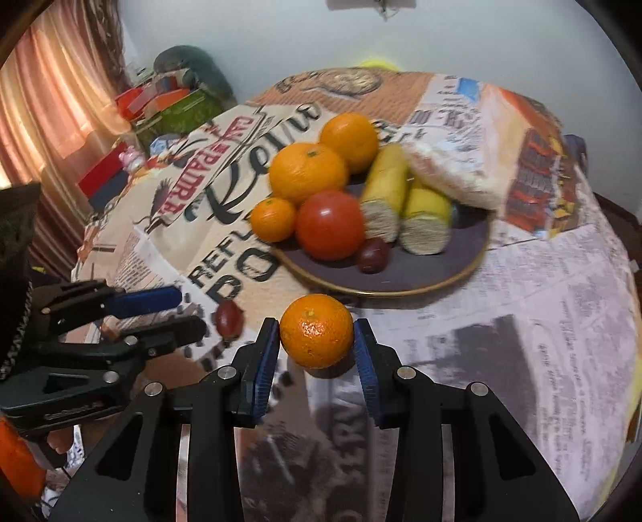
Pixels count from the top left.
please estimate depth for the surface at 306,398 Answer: About 12.8 centimeters.
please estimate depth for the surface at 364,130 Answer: About 20.6 centimeters.
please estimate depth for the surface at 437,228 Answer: About 15.3 centimeters.
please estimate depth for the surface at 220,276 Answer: About 19.8 centimeters.
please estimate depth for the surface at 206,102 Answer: About 118.3 centimeters.
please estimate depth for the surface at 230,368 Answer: About 7.9 centimeters.
